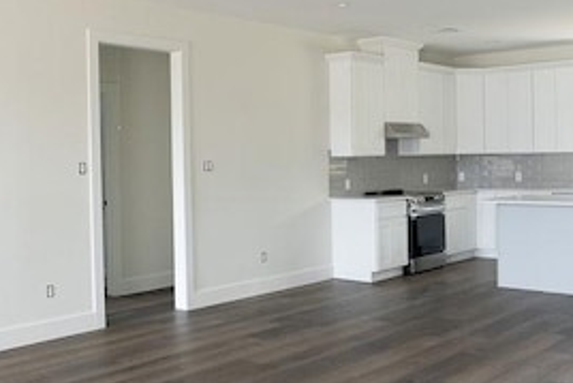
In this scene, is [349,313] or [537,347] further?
[349,313]

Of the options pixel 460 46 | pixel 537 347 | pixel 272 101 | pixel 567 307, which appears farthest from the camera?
pixel 460 46

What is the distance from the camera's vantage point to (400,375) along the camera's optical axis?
4534 mm

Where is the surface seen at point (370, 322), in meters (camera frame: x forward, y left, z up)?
(5.98, -0.68, -1.04)

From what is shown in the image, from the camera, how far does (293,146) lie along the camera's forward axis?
25.2 feet

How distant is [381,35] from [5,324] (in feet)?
15.9

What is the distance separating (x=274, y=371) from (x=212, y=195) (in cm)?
252

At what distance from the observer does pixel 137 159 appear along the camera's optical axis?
25.6ft

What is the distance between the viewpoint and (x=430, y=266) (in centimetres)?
850

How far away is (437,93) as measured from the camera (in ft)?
30.4

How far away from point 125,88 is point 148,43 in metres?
1.42

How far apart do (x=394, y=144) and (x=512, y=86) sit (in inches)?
67.6

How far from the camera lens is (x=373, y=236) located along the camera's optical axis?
7730 mm

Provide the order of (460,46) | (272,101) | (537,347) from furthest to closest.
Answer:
1. (460,46)
2. (272,101)
3. (537,347)

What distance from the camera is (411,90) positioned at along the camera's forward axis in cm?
867

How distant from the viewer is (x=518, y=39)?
28.7 ft

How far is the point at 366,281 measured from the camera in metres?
7.80

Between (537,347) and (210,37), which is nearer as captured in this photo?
(537,347)

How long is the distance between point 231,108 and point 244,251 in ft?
4.51

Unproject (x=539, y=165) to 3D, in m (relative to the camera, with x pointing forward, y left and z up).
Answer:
(9.41, -3.25, 0.33)

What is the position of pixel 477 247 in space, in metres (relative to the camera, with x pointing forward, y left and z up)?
(9.39, -2.44, -0.70)

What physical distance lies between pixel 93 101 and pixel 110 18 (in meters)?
0.72

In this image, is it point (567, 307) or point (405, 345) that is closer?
point (405, 345)
